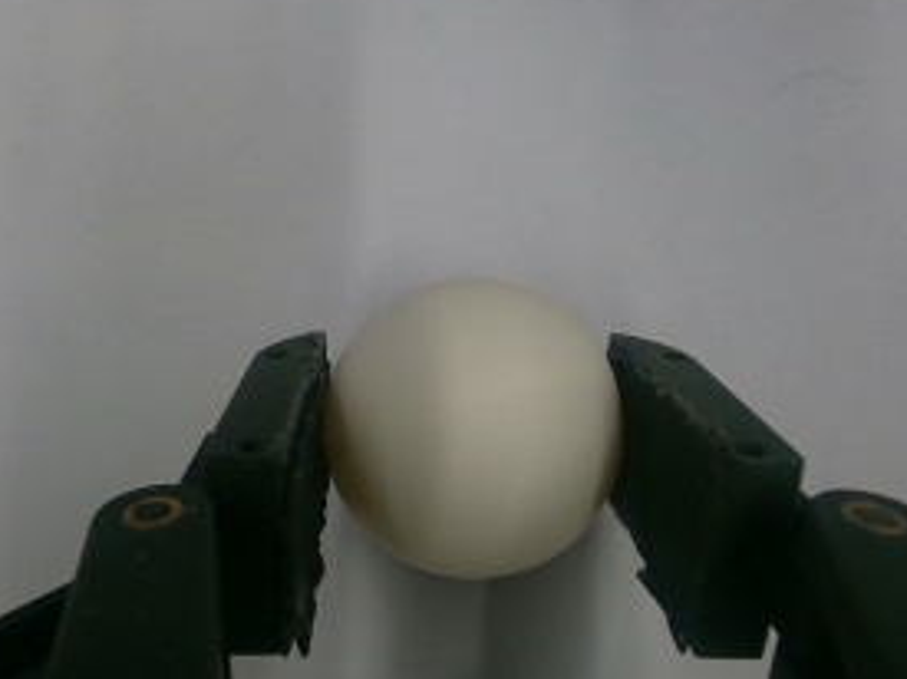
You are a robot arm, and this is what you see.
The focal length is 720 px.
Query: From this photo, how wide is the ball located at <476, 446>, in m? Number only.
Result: 0.033
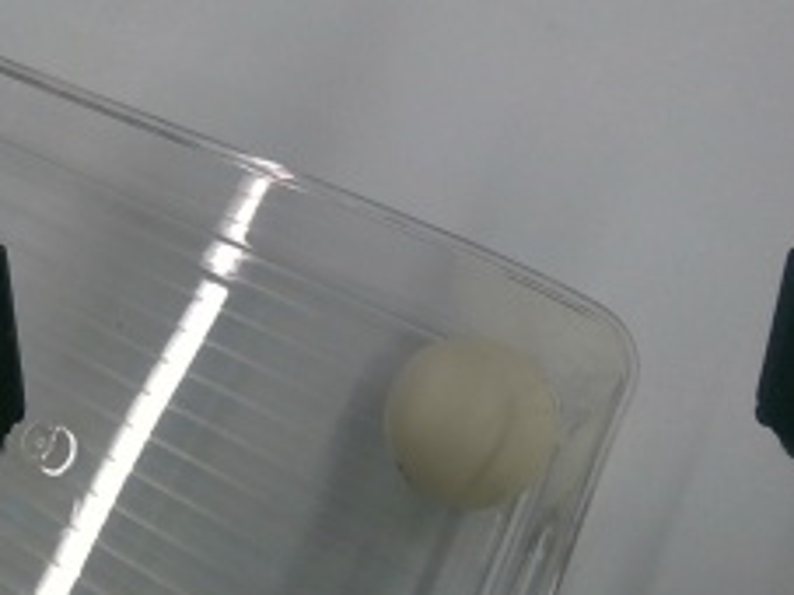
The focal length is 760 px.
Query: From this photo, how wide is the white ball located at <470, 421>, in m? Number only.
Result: 0.045
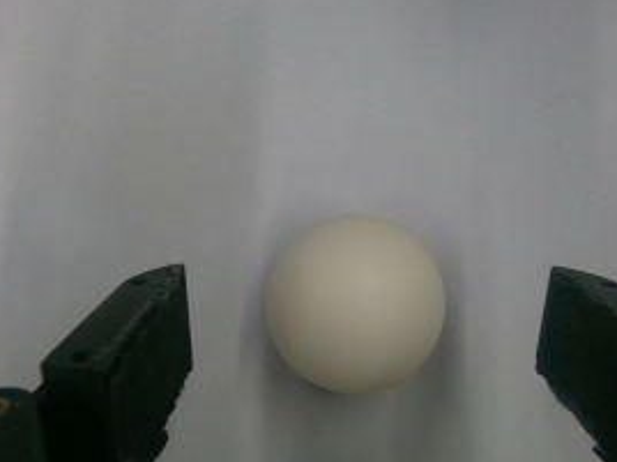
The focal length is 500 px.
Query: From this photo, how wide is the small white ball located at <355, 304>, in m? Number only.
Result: 0.040
